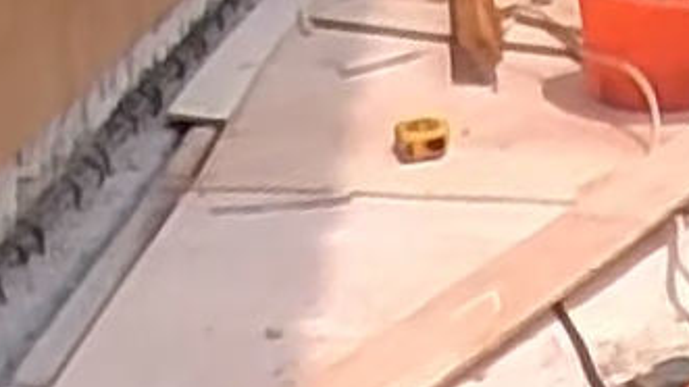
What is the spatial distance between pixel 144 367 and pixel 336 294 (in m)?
0.21

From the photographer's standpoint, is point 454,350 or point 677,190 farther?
point 677,190

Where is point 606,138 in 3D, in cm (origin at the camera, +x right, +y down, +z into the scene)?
(31.4, -6.6, 186.3)

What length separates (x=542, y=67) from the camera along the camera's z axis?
207.2 cm

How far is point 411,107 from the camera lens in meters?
1.96

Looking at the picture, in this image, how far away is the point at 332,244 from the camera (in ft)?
5.12

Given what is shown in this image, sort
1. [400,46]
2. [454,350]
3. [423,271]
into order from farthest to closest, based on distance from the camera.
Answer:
[400,46] → [423,271] → [454,350]

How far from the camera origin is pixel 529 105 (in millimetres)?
1984

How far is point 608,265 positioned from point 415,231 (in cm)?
21.3

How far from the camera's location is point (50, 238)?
1.63 meters

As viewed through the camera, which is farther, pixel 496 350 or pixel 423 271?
pixel 423 271

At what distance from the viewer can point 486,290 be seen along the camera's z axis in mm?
1416

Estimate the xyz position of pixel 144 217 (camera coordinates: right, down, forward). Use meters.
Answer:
(-0.213, 0.026, 1.662)

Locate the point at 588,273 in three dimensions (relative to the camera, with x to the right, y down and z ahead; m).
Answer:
(0.230, 0.076, 1.461)

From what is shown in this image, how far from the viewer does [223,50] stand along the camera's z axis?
6.889ft

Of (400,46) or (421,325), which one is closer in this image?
(421,325)

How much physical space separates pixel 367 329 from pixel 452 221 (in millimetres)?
255

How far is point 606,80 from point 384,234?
0.56 meters

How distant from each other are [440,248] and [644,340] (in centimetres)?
24.2

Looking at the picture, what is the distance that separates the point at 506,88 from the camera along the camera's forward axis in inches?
79.61

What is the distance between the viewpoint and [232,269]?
1.51 meters

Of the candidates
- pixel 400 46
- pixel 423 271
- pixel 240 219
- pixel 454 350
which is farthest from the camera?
pixel 400 46

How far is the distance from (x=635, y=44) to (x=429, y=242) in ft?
1.59
